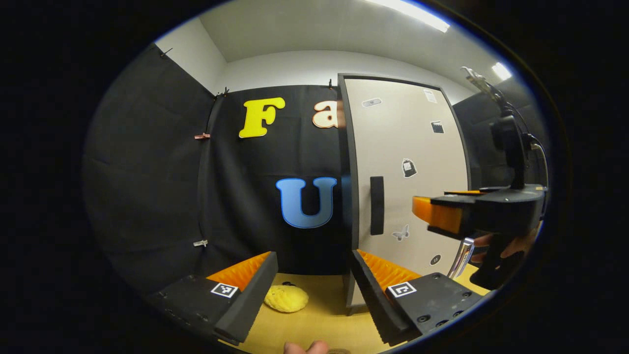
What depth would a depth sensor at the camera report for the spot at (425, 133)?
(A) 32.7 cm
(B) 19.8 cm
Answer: (A)
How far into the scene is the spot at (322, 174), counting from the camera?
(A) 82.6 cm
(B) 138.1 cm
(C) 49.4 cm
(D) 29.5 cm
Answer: (A)
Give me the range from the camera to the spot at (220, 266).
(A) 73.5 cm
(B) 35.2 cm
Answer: (A)
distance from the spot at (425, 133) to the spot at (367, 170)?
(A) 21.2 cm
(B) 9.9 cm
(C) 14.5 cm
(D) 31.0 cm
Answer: (A)
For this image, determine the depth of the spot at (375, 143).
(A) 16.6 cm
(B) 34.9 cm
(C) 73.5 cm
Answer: (B)
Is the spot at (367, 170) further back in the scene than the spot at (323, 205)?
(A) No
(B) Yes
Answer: (A)
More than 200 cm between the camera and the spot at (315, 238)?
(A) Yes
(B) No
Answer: (B)
